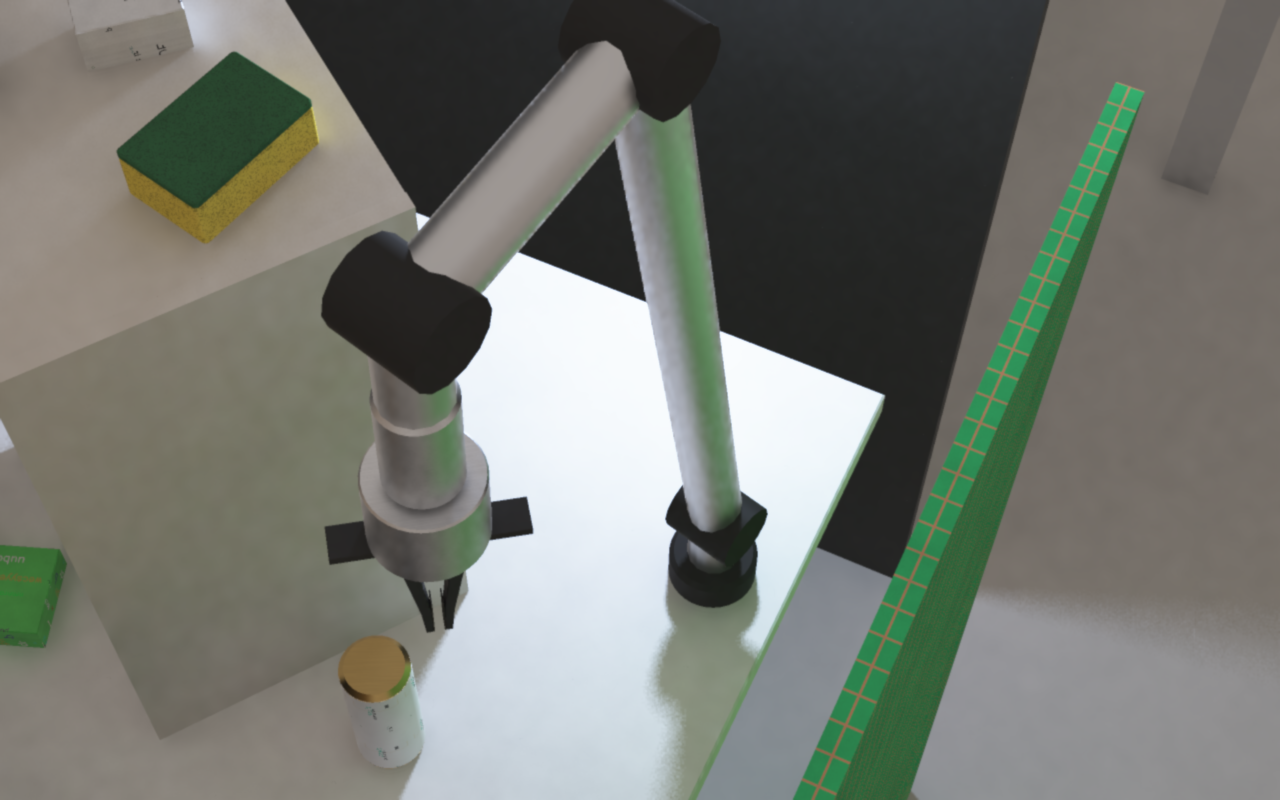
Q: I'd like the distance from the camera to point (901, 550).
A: About 2.49m.
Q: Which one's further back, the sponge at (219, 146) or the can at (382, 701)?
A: The can.
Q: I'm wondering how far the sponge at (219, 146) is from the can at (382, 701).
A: About 0.46m.
